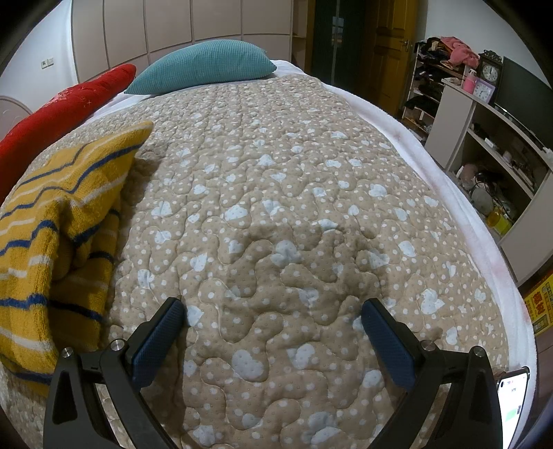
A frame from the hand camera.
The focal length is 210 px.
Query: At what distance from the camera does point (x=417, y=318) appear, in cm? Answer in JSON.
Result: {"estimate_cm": 9.7}
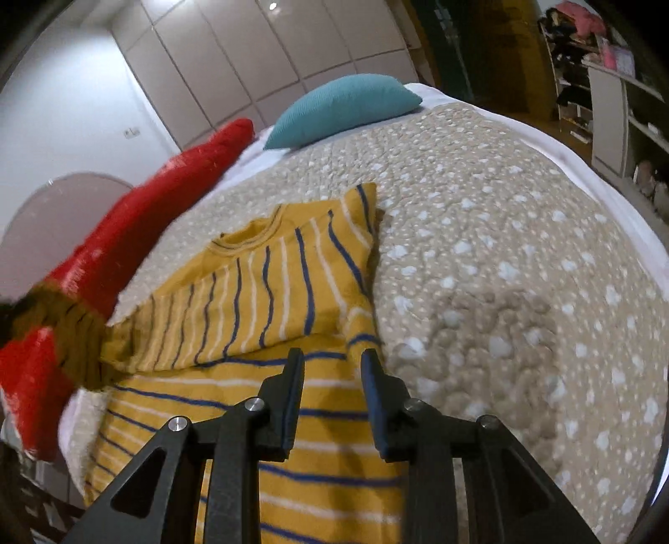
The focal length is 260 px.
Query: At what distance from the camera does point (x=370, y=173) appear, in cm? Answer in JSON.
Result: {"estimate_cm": 37.2}
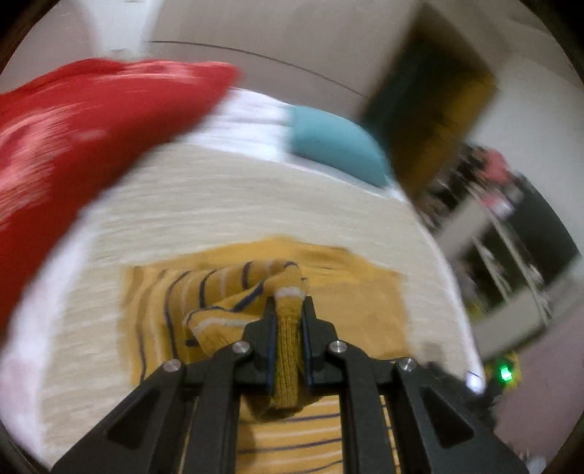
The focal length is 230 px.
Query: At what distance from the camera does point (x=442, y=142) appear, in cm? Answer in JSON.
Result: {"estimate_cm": 192.2}
